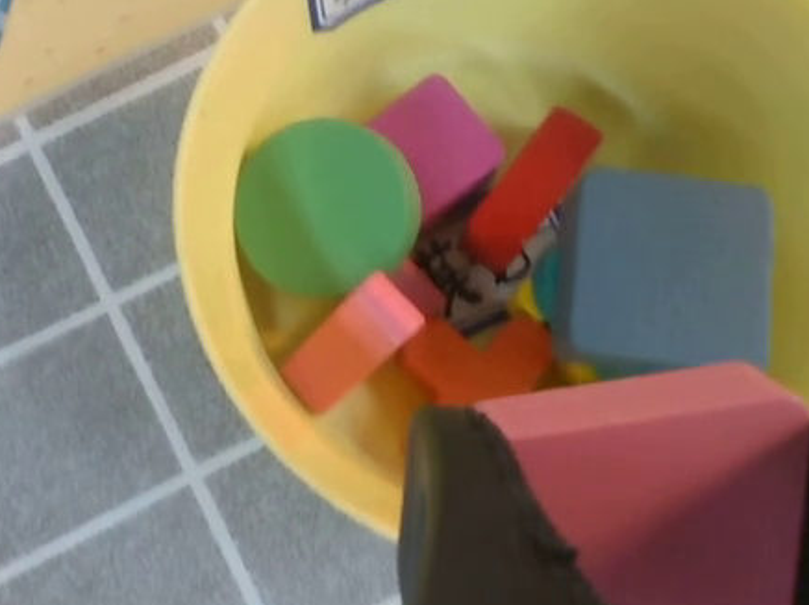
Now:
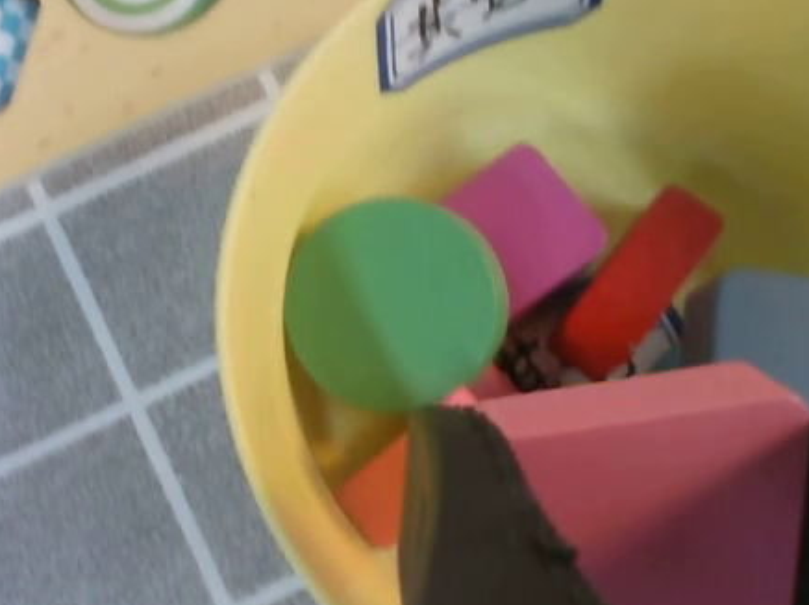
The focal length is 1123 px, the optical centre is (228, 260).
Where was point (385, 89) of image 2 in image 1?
[317, 28]
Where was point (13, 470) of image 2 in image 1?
[9, 360]
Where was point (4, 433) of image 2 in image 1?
[0, 330]
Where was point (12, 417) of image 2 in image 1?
[6, 316]
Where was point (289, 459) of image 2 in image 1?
[238, 334]
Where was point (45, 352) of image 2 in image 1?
[33, 261]
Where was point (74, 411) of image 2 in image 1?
[60, 310]
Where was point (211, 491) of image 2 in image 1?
[177, 374]
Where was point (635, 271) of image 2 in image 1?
[528, 179]
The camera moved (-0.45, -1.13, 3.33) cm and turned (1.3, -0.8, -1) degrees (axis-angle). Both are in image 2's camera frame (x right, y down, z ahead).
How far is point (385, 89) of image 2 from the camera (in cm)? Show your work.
In image 1: (317, 28)
Lens distortion: small
With the camera's turn undone = (317, 28) rotated by (-1.3, 0.8, 1) degrees = (336, 56)
Disparity in x = 336 - 385 = -49 px
Pixels from centre = 336 - 228 = 108 px
Depth = (focal length × move right - pixels from centre × move ahead) / disparity = (1123 × (-0.45) - 108 × 3.33) / (-49) = (-505.35 - 359.64) / (-49) = -864.99 / (-49) = 17.7 cm
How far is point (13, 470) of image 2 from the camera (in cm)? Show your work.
In image 1: (9, 360)
Lens distortion: small
With the camera's turn undone = (9, 360) rotated by (-1.3, 0.8, 1) degrees = (23, 382)
Disparity in y = 382 - 470 = -88 px
Pixels from centre = 382 - 260 = 122 px
Depth = (focal length × move down - pixels from centre × move ahead) / disparity = (1123 × (-1.13) - 122 × 3.33) / (-88) = (-1268.99 - 406.26) / (-88) = -1675.25 / (-88) = 19.0 cm
